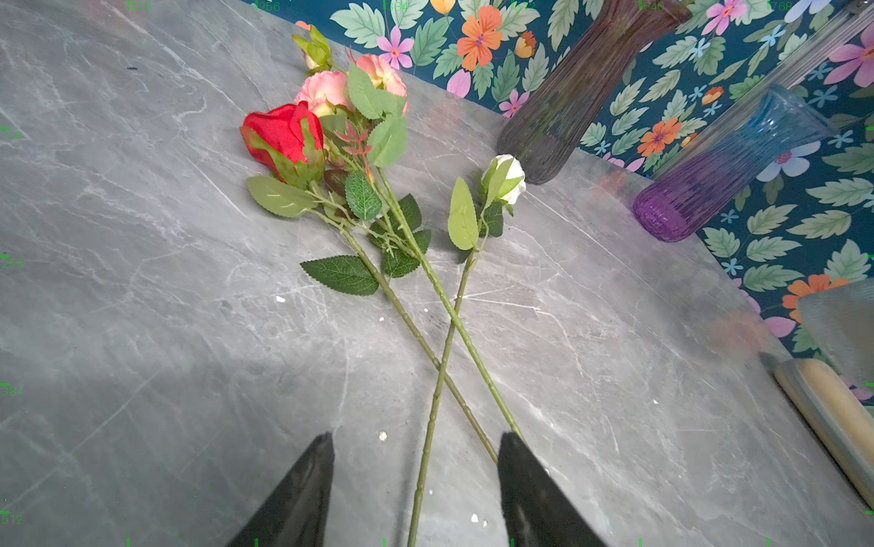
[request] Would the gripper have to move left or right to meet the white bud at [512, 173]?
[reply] right
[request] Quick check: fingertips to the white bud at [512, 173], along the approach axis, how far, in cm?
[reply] 28.8 centimeters
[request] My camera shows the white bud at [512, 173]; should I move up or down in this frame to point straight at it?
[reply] up
